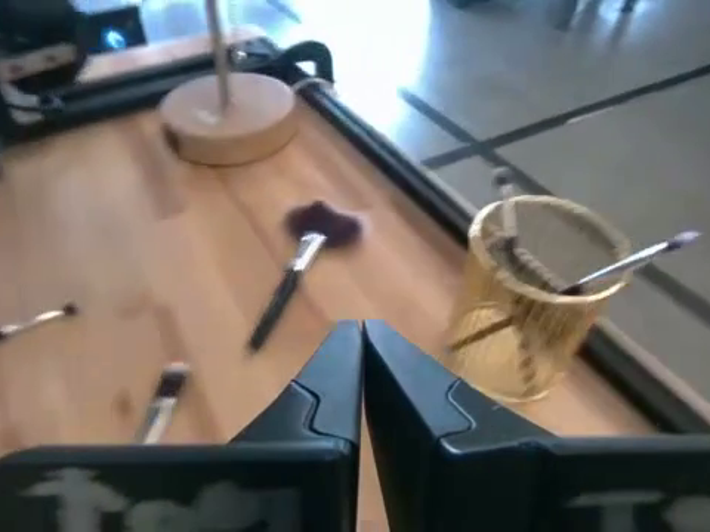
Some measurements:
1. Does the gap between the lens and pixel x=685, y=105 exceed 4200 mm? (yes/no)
No
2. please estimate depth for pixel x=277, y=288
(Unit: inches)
Estimated at 14.0 in.
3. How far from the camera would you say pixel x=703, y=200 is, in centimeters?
That's 181.2 cm.
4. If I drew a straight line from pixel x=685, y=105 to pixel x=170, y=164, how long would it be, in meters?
They're about 2.564 m apart.
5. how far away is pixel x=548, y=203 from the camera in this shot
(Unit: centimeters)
Maybe 28.4 cm.
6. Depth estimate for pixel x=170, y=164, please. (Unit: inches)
About 18.5 in.
